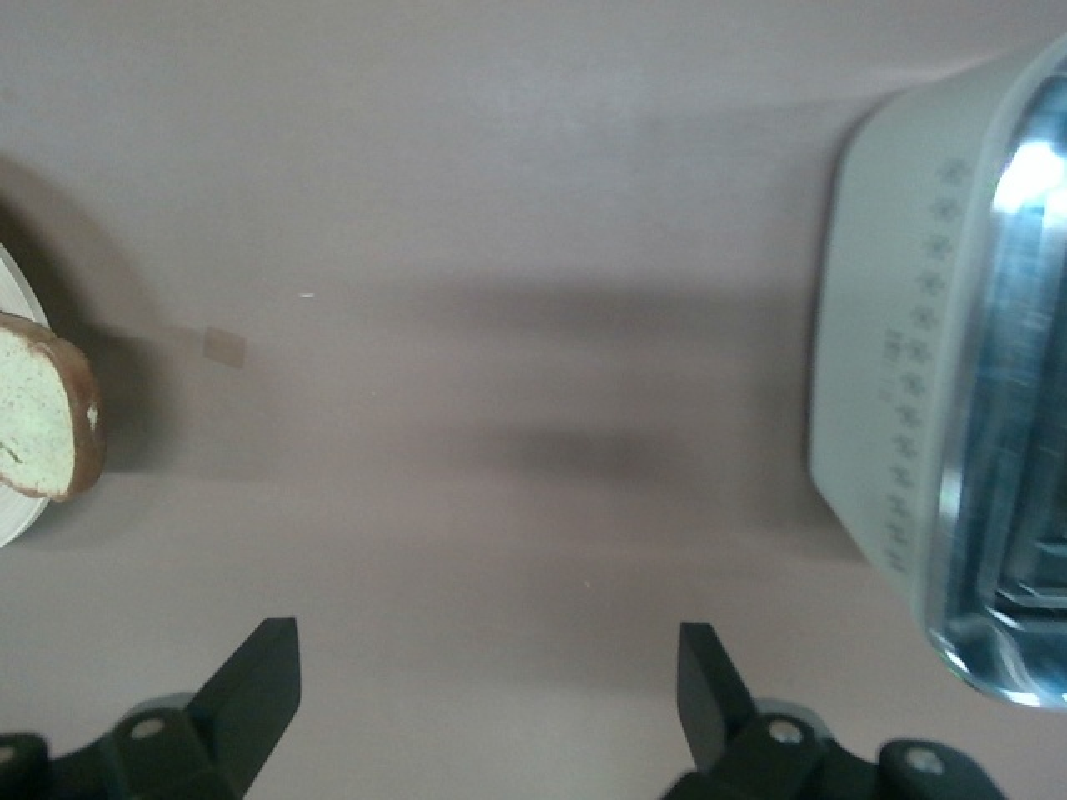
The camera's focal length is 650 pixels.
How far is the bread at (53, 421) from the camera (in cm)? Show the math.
Real span ~ 10.9 cm
Edges: (53, 330), (53, 500)
Apparent span = 500 - 330 = 170 px
Depth = focal length * real span / apparent span = 650 * 10.9 / 170 = 41.7 cm
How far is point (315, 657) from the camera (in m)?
0.510
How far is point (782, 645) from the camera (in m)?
0.462
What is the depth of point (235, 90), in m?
0.391
